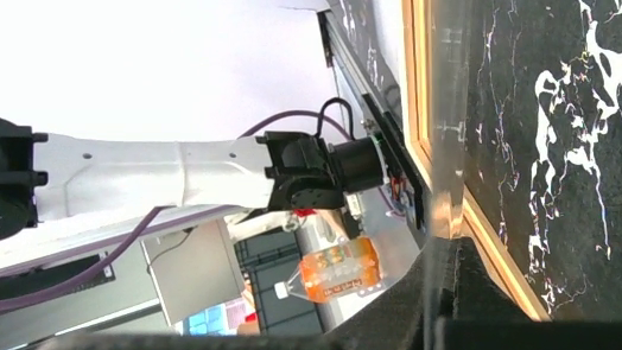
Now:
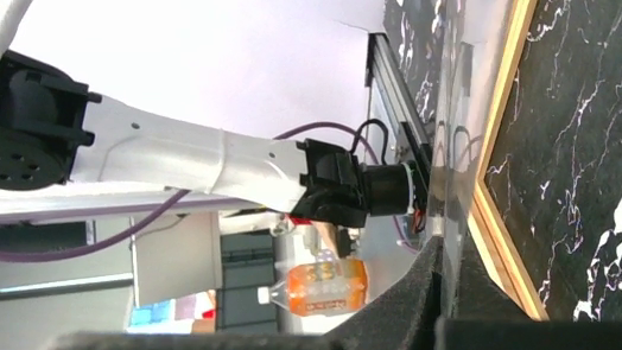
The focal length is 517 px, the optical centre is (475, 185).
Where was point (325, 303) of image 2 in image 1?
[341, 285]
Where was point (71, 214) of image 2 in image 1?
[81, 250]
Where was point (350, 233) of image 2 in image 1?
[353, 214]
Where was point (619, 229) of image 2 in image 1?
[543, 157]
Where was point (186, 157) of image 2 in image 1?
[146, 175]
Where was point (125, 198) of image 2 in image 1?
[127, 225]
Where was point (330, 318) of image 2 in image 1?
[351, 299]
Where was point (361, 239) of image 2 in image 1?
[364, 217]
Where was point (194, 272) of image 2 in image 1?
[216, 281]
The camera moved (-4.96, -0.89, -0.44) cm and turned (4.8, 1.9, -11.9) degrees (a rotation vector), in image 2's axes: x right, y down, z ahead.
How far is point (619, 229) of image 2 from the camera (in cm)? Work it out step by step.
Same point in image 1: (543, 157)
Lens distortion: small
Without the rotation = (543, 157) rotated by (-4.8, -1.9, 11.9) degrees = (526, 213)
Shift in x = 526 − 619 = -93 px
Pixels from centre = 526 − 475 = 51 px
Depth = (focal length × move right − pixels from centre × move ahead) / shift = (517 × (-4.96) − 51 × (-0.44)) / (-93) = (-2564.32 − (-22.44)) / (-93) = -2541.88 / (-93) = 27.3 cm
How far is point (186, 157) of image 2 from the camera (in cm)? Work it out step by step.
Same point in image 1: (146, 175)
Lens distortion: small
Without the rotation = (146, 175) rotated by (-4.8, -1.9, 11.9) degrees = (128, 148)
Shift in x = 128 − 186 = -58 px
Pixels from centre = 128 − 475 = -347 px
Depth = (focal length × move right − pixels from centre × move ahead) / shift = (517 × (-4.96) − (-347) × (-0.44)) / (-58) = (-2564.32 − 152.68) / (-58) = -2717 / (-58) = 46.8 cm
